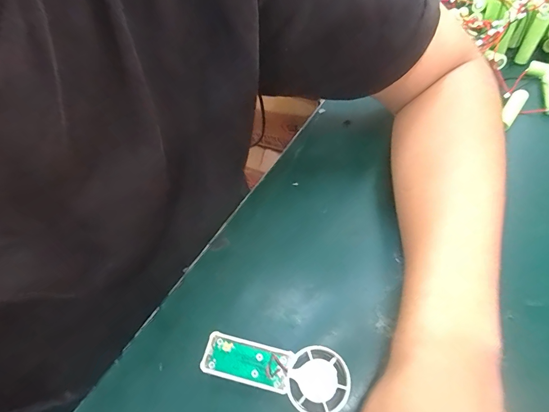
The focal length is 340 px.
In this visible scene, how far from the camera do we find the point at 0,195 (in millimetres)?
189

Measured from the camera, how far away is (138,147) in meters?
0.223

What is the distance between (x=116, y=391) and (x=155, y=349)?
33mm

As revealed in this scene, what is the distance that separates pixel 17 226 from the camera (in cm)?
21.1

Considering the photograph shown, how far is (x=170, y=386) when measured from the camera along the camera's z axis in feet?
0.771

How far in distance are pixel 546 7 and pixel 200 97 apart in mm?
370

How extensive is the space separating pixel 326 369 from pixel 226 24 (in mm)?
213

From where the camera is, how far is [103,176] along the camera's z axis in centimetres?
22.6

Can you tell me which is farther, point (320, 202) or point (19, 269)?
point (320, 202)

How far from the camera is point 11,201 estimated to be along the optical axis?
7.75 inches

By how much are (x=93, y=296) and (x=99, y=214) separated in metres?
0.089

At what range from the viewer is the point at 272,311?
0.255 meters

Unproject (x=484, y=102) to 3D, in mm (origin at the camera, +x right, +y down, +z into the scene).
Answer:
(159, -78, 250)

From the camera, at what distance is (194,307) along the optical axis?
259mm

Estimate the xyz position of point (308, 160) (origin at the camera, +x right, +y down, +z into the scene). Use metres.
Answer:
(0.034, -0.043, 0.326)

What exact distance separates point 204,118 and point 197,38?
51mm

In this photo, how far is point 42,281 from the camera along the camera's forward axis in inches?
9.84

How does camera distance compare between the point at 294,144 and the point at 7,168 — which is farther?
the point at 294,144

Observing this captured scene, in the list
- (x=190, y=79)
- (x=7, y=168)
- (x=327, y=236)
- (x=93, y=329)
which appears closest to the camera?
(x=7, y=168)

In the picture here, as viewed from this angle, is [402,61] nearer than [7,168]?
No

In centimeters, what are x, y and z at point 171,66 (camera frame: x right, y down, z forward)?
(-6.0, -8.1, 20.6)

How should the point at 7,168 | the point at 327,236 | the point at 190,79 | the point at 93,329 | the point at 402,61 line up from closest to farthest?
the point at 7,168, the point at 190,79, the point at 402,61, the point at 327,236, the point at 93,329
